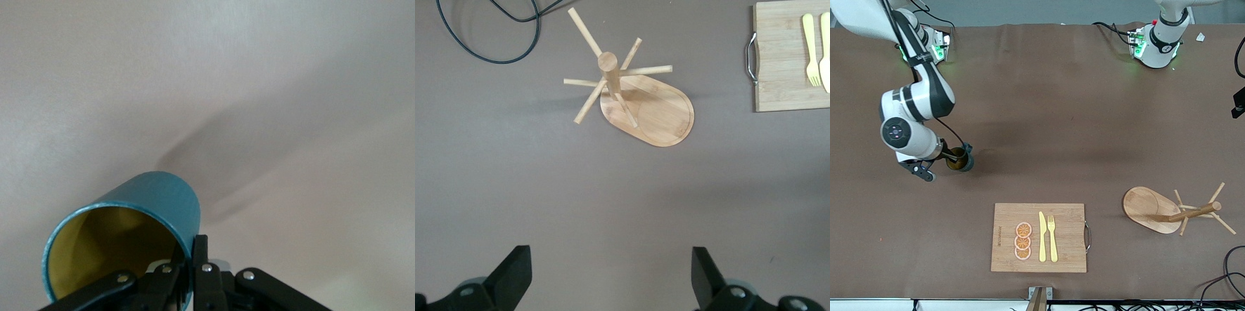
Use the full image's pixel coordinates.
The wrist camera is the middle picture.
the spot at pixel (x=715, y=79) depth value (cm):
61.8
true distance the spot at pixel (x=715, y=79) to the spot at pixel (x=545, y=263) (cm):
58.8
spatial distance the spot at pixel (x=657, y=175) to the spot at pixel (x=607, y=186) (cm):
11.9
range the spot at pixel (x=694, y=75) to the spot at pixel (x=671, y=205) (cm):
30.4
